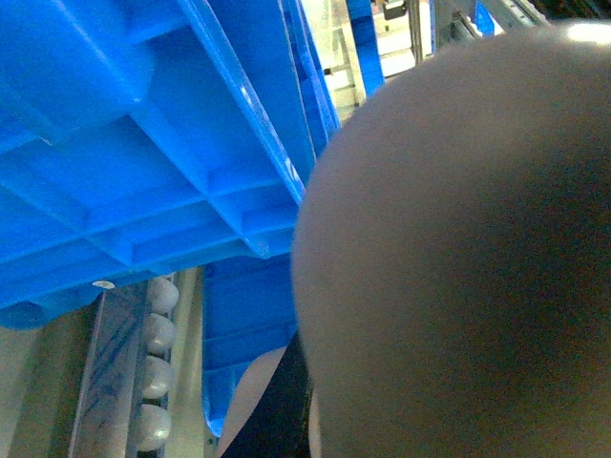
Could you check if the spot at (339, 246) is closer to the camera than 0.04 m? Nope.
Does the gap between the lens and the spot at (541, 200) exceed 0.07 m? Nope.
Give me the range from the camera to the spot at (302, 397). 0.072 m.
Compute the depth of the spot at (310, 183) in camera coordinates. 0.067 m.
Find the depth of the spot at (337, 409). 0.062 m.
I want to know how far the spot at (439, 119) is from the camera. 0.053 m.
